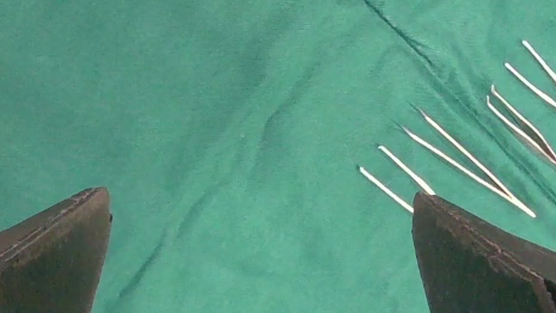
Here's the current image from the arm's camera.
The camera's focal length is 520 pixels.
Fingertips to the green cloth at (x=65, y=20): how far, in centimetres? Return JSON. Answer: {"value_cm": 14.9}
